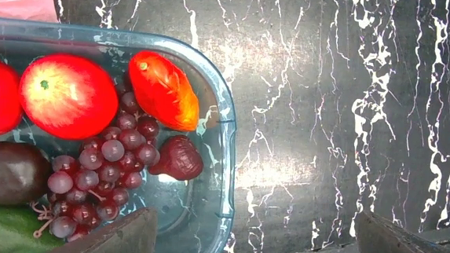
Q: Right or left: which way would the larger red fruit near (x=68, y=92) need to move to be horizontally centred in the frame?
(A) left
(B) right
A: B
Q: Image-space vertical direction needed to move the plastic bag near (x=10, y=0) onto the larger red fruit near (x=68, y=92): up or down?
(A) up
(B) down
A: B
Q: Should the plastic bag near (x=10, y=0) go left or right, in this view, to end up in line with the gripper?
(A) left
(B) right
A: B
